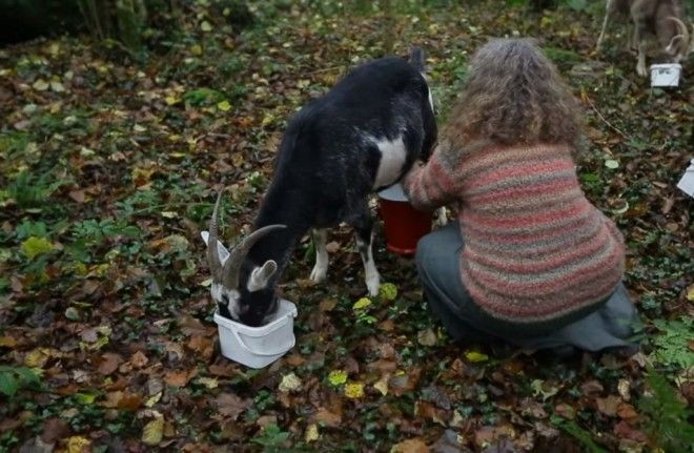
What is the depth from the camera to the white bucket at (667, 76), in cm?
773.8
